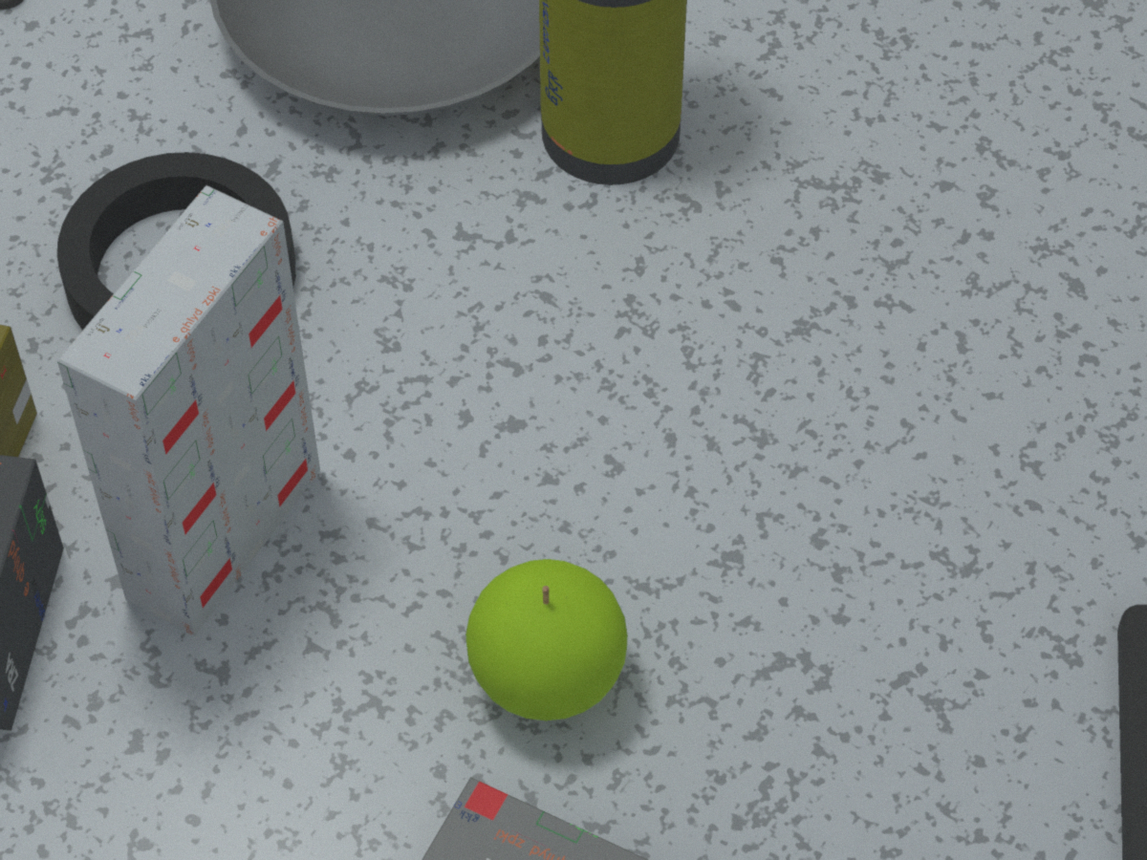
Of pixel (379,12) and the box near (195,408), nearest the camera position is the box near (195,408).
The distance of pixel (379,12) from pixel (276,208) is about 14.6 cm.
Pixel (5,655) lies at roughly 101.2 cm from the camera.
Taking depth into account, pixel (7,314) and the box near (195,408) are 22.3 cm apart.
